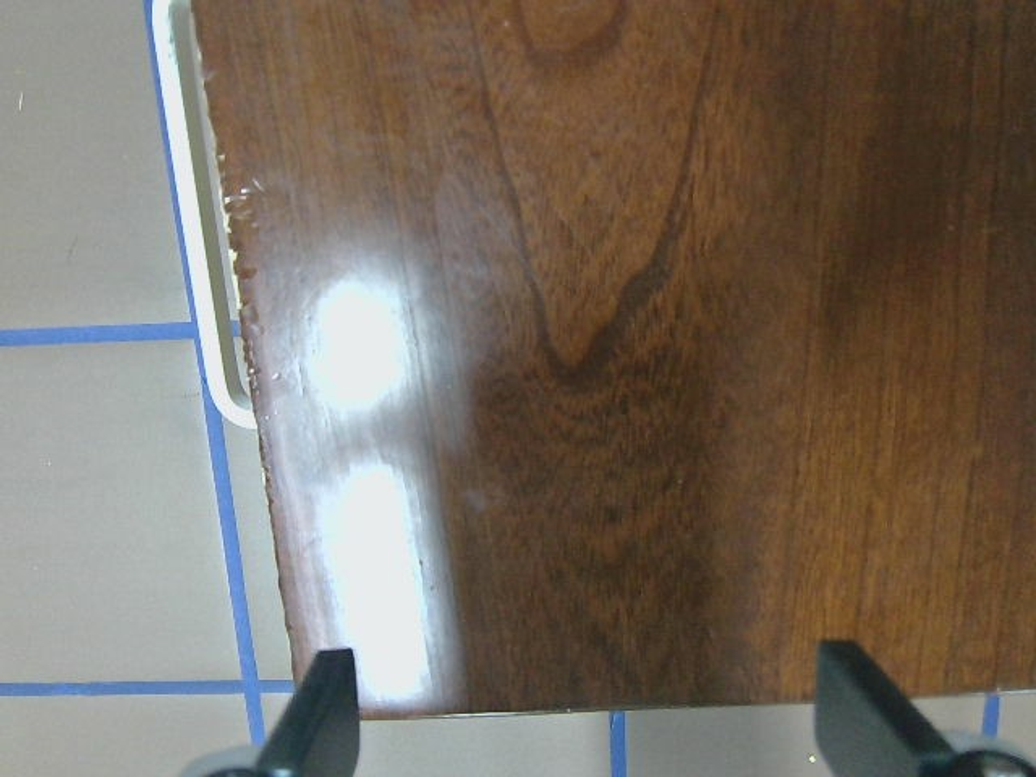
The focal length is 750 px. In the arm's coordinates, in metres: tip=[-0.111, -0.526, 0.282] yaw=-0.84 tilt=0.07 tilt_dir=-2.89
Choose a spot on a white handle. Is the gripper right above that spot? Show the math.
White handle: at (182, 96)
Where the gripper would land: (571, 528)
Offset right in the image ≈ -0.135 m
Offset up in the image ≈ 0.144 m
Image right, in the arm's axes = (cos(yaw), sin(yaw)) = (cos(-0.84), sin(-0.84)) = (0.667, -0.745)
Image up, in the arm's axes = (-sin(yaw), cos(yaw)) = (0.745, 0.667)
Move = offset right × image right + offset up × image up = -0.135 × (0.667, -0.745) + 0.144 × (0.745, 0.667) = (0.017, 0.197) m
Goal = tip + move = (-0.111, -0.526) + (0.017, 0.197) = (-0.094, -0.329) m
Length of the move = √(0.017² + 0.197²) = 0.198 m
Lined up (within 0.02 m)? 0.198 ≥ 0.02, so no
